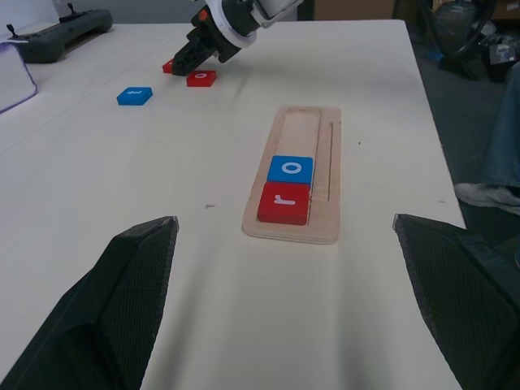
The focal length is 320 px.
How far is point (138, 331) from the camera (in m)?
0.071
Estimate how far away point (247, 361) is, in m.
0.162
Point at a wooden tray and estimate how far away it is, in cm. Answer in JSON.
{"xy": [304, 130], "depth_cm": 32.6}
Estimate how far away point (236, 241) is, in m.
0.226
